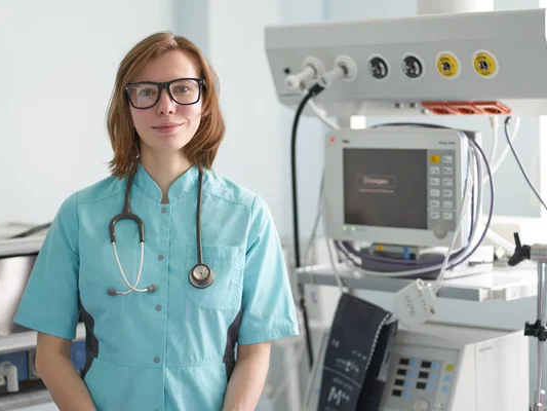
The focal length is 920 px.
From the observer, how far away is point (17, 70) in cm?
269

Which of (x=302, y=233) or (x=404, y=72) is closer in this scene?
(x=404, y=72)

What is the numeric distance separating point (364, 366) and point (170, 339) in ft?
2.43

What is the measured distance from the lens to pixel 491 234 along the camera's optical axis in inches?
87.3

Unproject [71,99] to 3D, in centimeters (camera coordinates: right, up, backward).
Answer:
(-63, 33, -284)

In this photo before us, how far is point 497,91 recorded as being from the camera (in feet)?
6.66

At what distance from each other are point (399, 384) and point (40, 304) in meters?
0.96

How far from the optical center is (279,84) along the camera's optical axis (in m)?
2.36

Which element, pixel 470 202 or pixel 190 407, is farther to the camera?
pixel 470 202

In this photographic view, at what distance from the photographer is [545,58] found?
1.91 m

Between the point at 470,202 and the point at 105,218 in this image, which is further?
the point at 470,202

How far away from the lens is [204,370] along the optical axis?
157 centimetres

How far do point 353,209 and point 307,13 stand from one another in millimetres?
1486

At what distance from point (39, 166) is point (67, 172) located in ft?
0.35

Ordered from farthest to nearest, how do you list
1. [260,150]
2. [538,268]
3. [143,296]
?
[260,150] → [538,268] → [143,296]

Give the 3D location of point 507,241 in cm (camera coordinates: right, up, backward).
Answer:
(57, -9, -222)

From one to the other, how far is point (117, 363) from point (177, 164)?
36 cm

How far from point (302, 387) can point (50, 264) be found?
6.51 feet

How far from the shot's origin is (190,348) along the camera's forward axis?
1559mm

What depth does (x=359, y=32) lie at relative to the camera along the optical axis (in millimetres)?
2149

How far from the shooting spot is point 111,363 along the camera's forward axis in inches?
62.1

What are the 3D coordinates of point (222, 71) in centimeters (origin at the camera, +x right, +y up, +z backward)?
(-18, 48, -329)

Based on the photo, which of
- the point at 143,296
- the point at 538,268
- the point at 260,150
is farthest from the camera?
the point at 260,150
